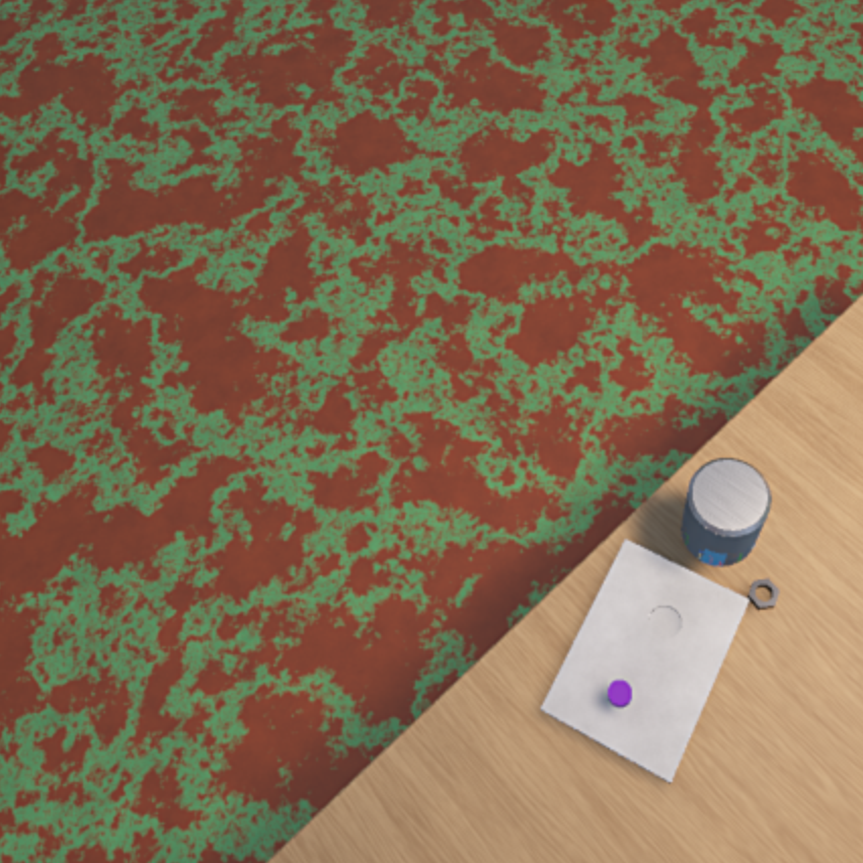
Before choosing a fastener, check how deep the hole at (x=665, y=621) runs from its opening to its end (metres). 0.006m
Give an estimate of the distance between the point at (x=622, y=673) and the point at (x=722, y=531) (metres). 0.168m
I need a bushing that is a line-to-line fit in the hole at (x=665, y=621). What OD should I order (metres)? 0.031m
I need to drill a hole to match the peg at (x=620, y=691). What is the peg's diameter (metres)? 0.022m
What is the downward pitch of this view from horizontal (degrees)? 64 degrees
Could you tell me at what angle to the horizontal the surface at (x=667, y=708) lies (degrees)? 0 degrees
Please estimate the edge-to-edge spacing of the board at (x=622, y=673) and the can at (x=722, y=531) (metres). 0.015m
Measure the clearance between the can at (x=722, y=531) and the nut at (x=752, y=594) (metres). 0.023m
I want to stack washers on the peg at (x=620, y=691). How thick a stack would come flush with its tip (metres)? 0.022m
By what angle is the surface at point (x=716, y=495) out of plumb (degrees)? 90 degrees
